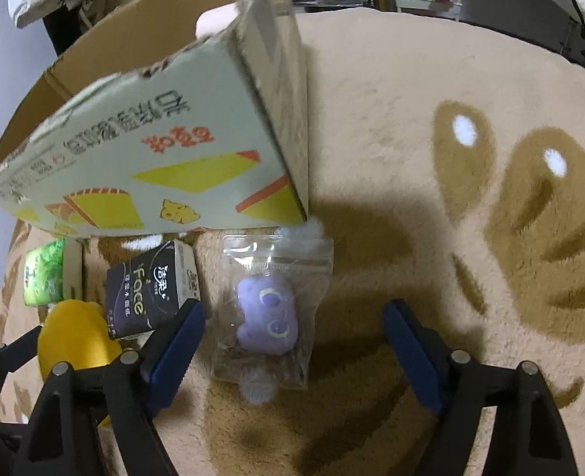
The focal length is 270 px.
Q1. Let me know the depth of the surface at <450, 369>. In centimeters, please. Tell me briefly.
A1. Somewhere near 6.4 cm.

Q2. how far the surface at <429, 25> from the surface at <379, 58>
In centimeters, please. Tell me briefly.
A2. Roughly 11.7 cm.

Q3. Which is more close to camera, the surface at <87, 298> or the surface at <289, 222>? Answer in a sentence.
A3. Pretty sure it's the surface at <289, 222>.

Q4. Estimate the true distance between the surface at <355, 438> and the surface at <289, 222>. In centimeters, please. Tell me briefly.
A4. Best guess: 11.8 cm.

Q5. Roughly how much farther back than the surface at <304, 402> is the surface at <379, 58>? In centimeters, please. Tell me briefly.
A5. Approximately 7.1 cm.

